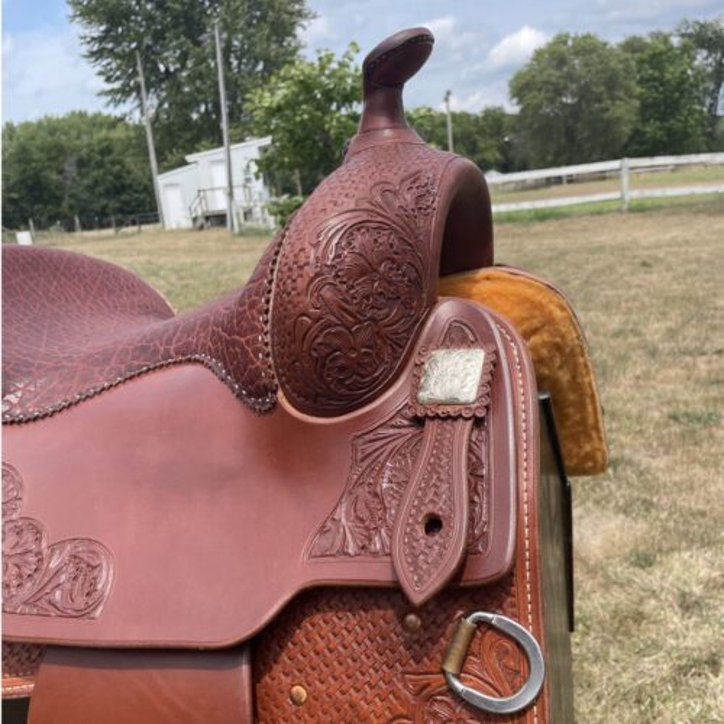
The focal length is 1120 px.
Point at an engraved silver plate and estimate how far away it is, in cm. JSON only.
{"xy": [451, 377], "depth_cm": 81.9}
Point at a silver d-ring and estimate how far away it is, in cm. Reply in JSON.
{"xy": [462, 652], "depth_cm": 75.3}
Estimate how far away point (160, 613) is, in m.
0.818
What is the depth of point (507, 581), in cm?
76.5
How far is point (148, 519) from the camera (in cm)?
87.5
